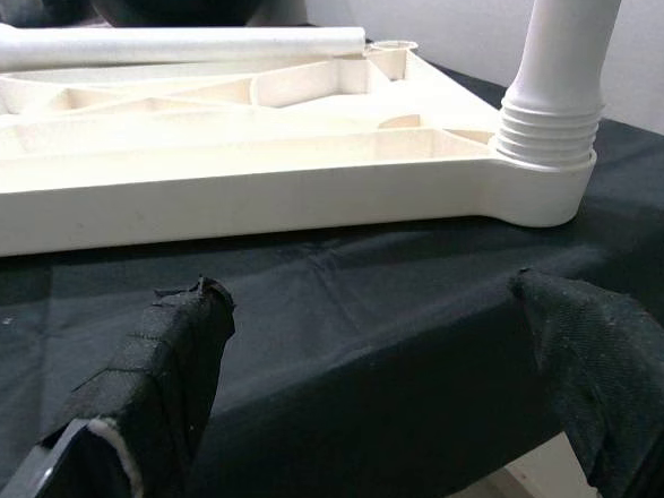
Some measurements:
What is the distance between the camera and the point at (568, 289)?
8.4 cm
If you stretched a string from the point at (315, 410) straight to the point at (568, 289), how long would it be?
11.7 cm
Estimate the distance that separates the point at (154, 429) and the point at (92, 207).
17.7 cm
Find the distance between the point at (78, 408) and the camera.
6.2 cm
